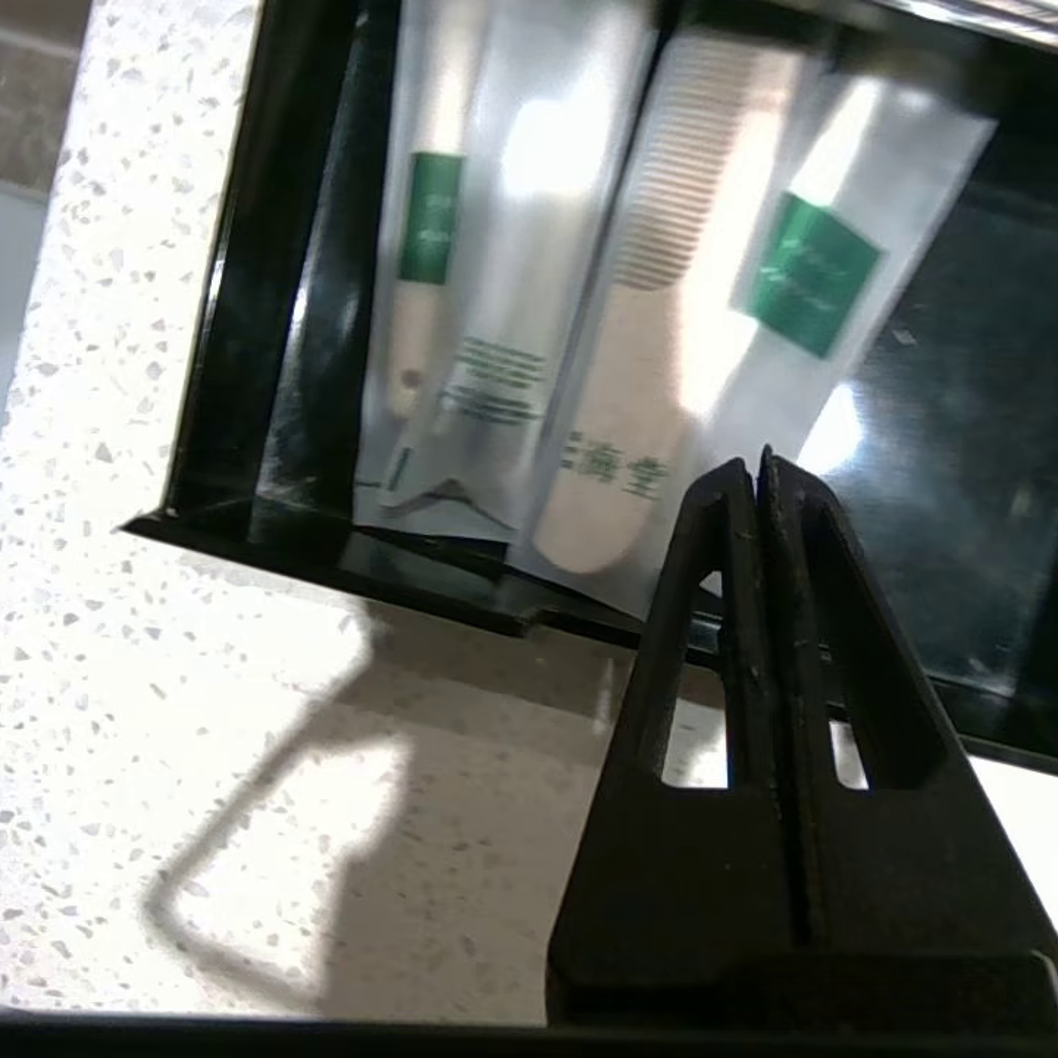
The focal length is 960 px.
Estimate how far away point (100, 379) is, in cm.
24.1
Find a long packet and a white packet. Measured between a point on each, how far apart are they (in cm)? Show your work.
Long packet: pixel (717, 394), depth ≈ 21.7 cm
White packet: pixel (567, 46), depth ≈ 22.2 cm
Difference across the image ≈ 8.9 cm
Depth difference = 22.2 − 21.7 = 0.5 cm
Straight-line distance = √(difference across the image² + depth difference²) = √(8.9² + 0.5²) = 8.9 cm
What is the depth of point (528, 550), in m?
0.228
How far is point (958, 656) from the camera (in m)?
0.247
